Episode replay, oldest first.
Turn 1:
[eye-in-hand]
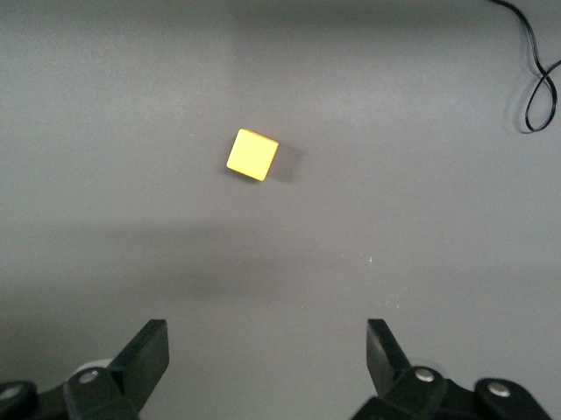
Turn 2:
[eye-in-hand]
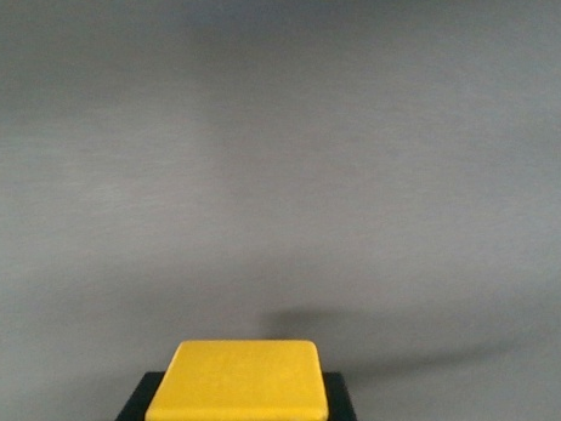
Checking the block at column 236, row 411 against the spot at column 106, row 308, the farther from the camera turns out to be the spot at column 106, row 308.
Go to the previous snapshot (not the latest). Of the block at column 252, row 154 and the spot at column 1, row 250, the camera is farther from the spot at column 1, row 250.
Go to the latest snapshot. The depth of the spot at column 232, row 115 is 20.1 centimeters.
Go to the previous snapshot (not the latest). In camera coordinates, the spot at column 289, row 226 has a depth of 48.8 centimeters.
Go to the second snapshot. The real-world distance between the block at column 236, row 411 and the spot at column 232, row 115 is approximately 12.3 centimeters.
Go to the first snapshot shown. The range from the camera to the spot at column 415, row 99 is 44.9 centimeters.
